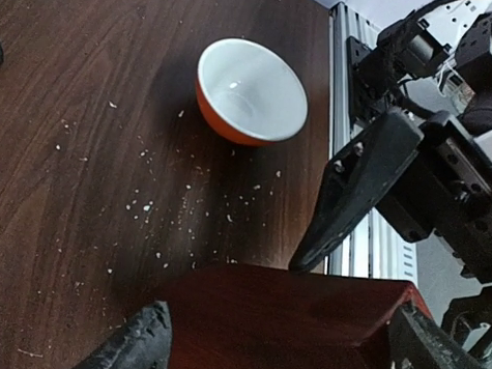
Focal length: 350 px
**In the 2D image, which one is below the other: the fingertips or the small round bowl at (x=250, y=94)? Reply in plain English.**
In the 2D image, the fingertips are below the small round bowl at (x=250, y=94).

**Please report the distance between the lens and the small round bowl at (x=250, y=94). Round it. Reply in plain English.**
0.37 meters.

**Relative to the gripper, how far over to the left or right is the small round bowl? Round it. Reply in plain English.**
Something like 0.03 meters to the left.

